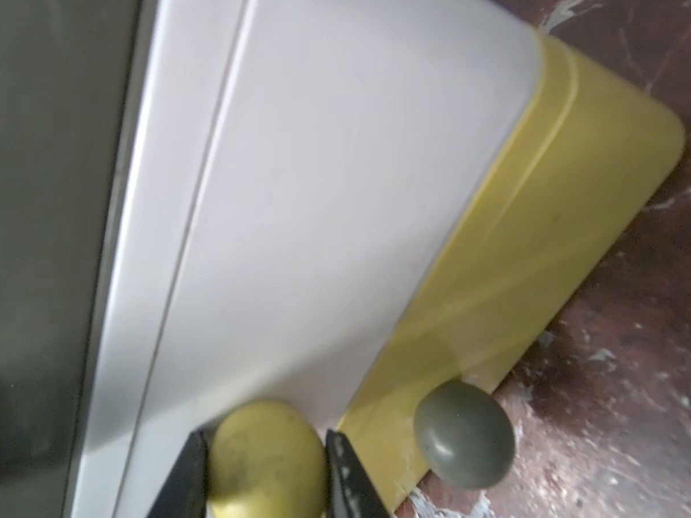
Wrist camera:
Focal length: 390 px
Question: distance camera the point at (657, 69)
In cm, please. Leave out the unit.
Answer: 13.6

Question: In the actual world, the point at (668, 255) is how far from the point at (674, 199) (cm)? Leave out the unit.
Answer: 1.5

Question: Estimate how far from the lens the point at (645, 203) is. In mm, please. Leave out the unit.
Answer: 135

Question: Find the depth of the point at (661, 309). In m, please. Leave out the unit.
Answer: 0.134

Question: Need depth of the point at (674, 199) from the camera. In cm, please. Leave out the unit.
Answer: 13.3

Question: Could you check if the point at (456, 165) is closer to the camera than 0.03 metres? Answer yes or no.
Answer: no

